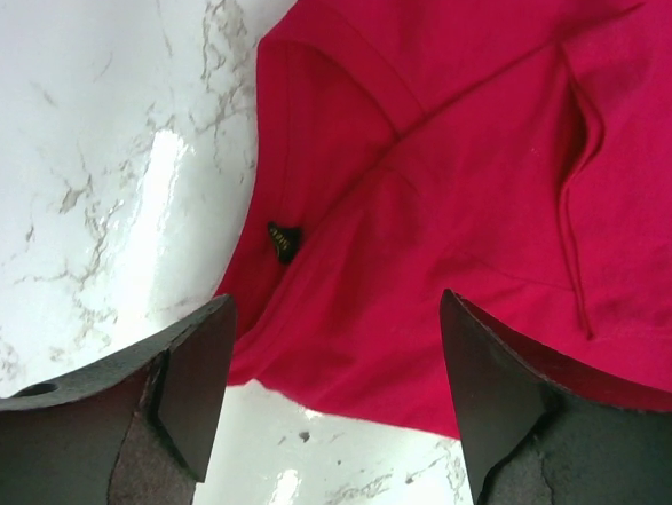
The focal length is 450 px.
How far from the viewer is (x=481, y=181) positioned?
0.684 ft

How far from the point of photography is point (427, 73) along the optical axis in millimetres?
191

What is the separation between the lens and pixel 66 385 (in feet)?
0.253

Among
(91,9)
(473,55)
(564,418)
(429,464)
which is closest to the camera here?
(564,418)

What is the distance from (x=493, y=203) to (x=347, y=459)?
155 millimetres

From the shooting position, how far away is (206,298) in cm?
20.4

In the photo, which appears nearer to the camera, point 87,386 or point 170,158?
point 87,386

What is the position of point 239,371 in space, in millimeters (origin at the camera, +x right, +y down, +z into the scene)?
(-43, 53, 201)

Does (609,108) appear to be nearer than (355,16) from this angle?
No

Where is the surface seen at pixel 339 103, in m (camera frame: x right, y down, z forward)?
(0.001, -0.062, 0.187)

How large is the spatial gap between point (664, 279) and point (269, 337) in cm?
22.0

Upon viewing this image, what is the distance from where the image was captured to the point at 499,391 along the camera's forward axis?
95 mm

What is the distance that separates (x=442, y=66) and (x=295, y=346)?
14.0 cm

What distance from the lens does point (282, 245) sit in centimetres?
19.5

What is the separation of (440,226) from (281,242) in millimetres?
74

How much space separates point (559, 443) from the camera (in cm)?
6.9

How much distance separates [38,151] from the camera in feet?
0.575

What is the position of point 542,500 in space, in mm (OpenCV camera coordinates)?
(35, 43, 76)

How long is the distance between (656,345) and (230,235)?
0.249 meters

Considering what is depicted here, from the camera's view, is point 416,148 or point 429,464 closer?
point 416,148

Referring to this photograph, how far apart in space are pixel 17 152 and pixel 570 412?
0.664 feet

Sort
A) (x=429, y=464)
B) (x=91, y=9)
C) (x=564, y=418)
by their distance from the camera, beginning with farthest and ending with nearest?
(x=429, y=464), (x=91, y=9), (x=564, y=418)

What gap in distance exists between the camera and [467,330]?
0.119 metres
